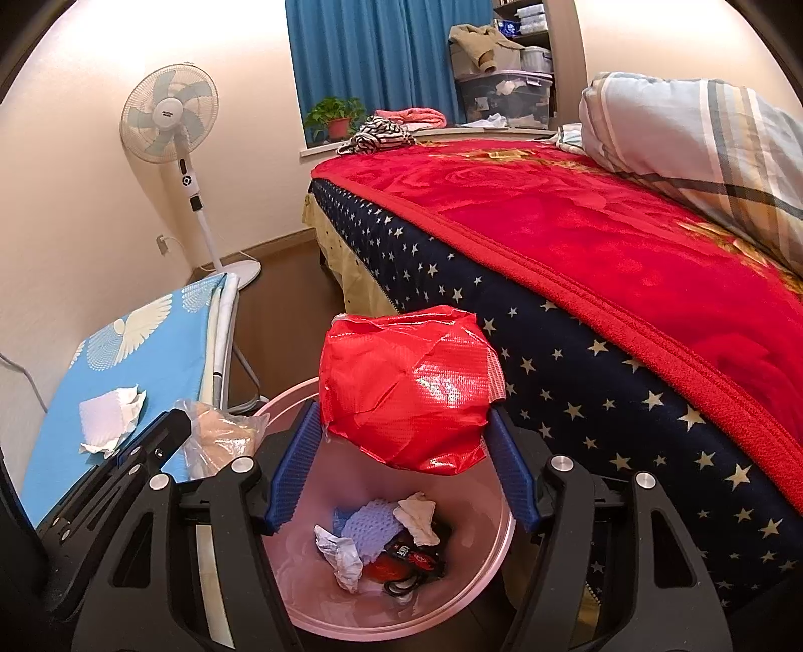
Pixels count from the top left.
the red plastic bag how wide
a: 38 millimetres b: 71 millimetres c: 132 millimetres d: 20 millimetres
b

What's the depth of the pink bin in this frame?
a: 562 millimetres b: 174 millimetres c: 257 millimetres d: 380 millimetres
d

